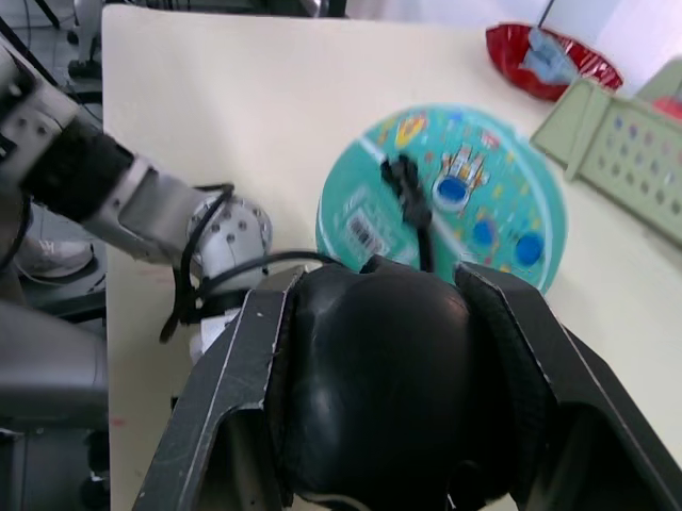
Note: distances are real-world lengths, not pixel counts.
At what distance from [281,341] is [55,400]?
18.66 inches

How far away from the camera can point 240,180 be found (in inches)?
16.52

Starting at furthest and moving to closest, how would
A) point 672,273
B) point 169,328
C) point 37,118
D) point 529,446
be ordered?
1. point 672,273
2. point 169,328
3. point 37,118
4. point 529,446

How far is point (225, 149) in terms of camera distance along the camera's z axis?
448 mm

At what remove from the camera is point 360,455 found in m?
0.061

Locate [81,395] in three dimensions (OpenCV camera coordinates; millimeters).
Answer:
(-270, 152, 434)

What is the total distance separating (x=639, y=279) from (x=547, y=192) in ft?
0.835

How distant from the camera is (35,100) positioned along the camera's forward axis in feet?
0.757

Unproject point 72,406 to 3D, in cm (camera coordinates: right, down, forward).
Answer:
(-28.4, 16.6, 44.2)

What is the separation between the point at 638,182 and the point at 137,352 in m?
0.531

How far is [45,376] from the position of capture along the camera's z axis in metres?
0.401

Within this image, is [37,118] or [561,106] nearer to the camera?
[37,118]

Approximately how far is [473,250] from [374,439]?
19.5cm

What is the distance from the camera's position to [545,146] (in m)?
0.540

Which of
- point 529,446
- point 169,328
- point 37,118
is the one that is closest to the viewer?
point 529,446

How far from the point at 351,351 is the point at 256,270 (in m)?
0.201

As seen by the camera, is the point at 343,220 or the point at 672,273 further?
the point at 672,273

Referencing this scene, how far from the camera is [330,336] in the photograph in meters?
0.068

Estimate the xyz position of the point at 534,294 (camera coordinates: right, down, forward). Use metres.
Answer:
(0.034, 0.007, 0.072)

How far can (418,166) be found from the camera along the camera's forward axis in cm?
24.6

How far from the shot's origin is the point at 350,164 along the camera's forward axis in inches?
11.09

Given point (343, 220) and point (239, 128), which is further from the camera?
point (239, 128)

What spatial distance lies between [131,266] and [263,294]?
29.3cm
